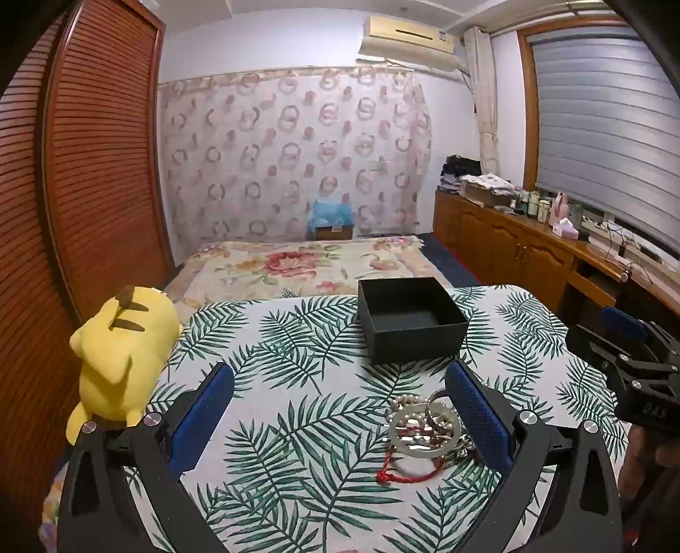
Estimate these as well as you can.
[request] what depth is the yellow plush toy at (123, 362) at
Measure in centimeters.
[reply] 38.6 centimeters
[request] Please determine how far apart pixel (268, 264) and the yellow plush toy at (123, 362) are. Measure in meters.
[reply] 0.939 meters
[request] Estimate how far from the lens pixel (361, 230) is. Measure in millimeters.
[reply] 2267 millimeters
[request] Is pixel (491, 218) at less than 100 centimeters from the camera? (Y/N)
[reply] N
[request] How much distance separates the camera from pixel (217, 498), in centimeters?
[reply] 16.1 centimeters
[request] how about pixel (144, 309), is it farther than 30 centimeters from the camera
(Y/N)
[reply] Y
